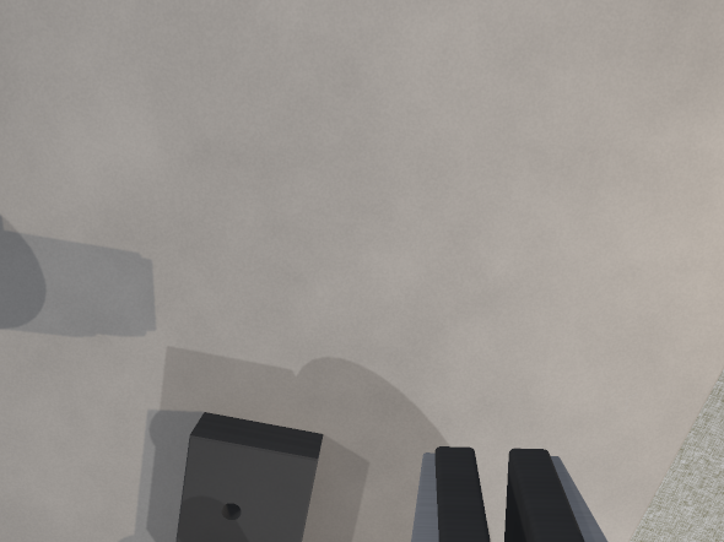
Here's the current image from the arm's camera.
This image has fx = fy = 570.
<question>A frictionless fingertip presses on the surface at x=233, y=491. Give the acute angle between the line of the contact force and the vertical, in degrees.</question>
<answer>0 degrees</answer>
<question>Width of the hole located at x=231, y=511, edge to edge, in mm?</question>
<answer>6 millimetres</answer>
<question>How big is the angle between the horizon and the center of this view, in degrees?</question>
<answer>74 degrees</answer>
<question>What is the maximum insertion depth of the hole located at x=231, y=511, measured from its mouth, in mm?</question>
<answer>6 millimetres</answer>
